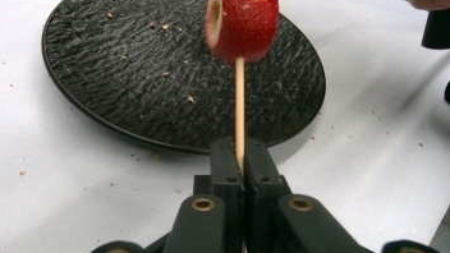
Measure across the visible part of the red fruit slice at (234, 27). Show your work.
True size ≈ 2.7 cm
Endpoints: (205, 27), (276, 27)
Size in the image = 276 − 205 = 71 px
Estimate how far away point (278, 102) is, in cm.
19.9
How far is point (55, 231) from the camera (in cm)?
13.4
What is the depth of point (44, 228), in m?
0.134
